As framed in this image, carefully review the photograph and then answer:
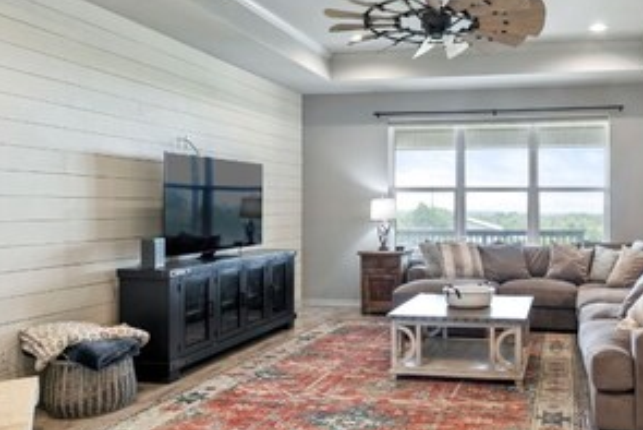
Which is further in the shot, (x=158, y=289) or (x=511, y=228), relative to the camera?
(x=511, y=228)

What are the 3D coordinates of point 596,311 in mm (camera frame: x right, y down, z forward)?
(2046, 720, 4336)

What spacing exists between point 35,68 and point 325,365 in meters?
2.74

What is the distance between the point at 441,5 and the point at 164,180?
251 centimetres

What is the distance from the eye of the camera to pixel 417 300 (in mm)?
4858

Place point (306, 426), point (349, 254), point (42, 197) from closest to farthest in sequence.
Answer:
point (306, 426)
point (42, 197)
point (349, 254)

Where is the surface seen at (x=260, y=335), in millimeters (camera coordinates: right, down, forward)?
(-471, 1047, 5796)

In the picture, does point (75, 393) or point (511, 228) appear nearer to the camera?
point (75, 393)

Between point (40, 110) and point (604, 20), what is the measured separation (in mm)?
4455

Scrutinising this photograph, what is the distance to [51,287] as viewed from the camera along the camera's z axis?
4.45 meters

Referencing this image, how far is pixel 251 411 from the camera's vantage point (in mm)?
3887

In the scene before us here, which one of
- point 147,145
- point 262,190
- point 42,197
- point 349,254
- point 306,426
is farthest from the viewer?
point 349,254

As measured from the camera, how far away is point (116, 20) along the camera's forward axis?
491cm

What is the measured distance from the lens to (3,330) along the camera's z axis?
415cm

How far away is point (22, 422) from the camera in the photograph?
3.06 m

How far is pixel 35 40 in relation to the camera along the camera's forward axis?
430 centimetres

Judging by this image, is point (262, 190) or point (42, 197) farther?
point (262, 190)

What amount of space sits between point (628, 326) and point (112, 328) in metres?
3.19

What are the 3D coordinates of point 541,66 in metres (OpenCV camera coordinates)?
(2.28, -1.54, 6.06)

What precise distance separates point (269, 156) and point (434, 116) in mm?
1937

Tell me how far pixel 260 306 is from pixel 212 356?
0.78 metres

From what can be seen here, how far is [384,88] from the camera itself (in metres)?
7.19

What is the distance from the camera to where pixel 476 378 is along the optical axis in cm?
404
